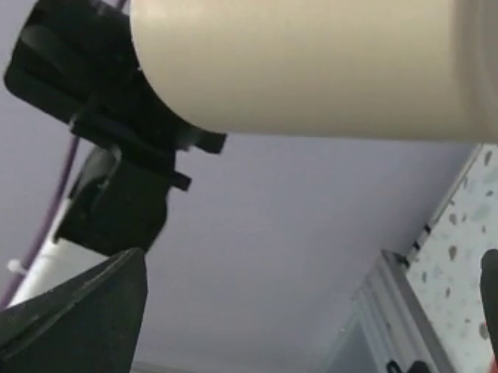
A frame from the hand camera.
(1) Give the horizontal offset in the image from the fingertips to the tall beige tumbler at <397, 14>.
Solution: right: 1.9 cm
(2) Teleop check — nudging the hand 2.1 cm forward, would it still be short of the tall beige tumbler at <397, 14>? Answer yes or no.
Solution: yes
